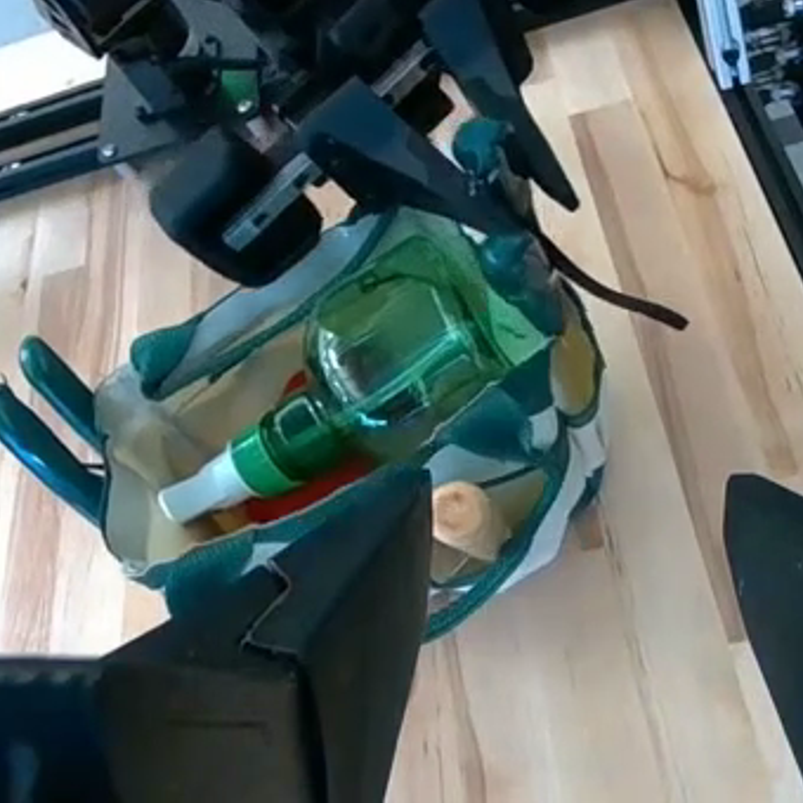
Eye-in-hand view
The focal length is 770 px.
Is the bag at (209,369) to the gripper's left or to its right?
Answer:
left
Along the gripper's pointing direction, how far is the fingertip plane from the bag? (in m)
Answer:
0.178
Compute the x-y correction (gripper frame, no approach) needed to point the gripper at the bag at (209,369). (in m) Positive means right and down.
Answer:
-0.126, 0.039
